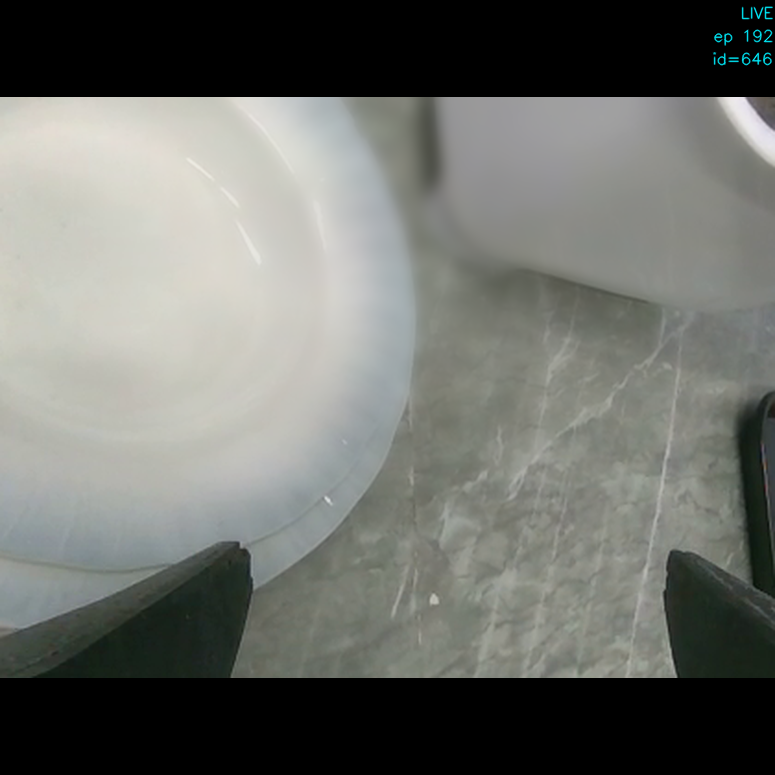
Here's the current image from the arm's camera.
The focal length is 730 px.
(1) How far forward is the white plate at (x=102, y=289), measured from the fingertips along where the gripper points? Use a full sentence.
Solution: The remaining forward travel before the fingers are even with the white plate at (x=102, y=289) is 10.5 centimeters.
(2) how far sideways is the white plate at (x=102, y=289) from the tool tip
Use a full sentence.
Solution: For the fingers to line up with the white plate at (x=102, y=289), the hand should shift 11.5 centimeters left.
